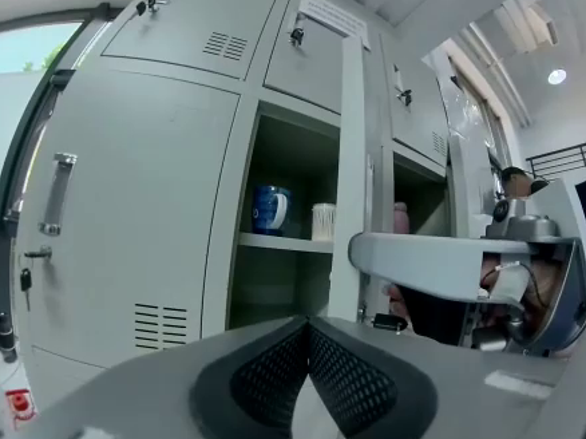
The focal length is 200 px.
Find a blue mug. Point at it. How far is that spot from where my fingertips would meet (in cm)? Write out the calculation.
Where the fingertips would meet: pixel (322, 312), depth ≈ 11.0 cm
Blue mug: pixel (272, 201), depth ≈ 36.1 cm
Forward = object depth − fingertip depth = 36.1 − 11.0 = 25.1 cm
Right of the fingertips ≈ -7.4 cm
Down from the fingertips ≈ -8.6 cm
Distance = √(forward² + right² + down²) = √(25.1² + (-7.4)² + (-8.6)²) = 27.5 cm
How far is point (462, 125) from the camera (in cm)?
69.9
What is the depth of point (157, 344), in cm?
19.6
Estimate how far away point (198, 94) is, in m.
0.254
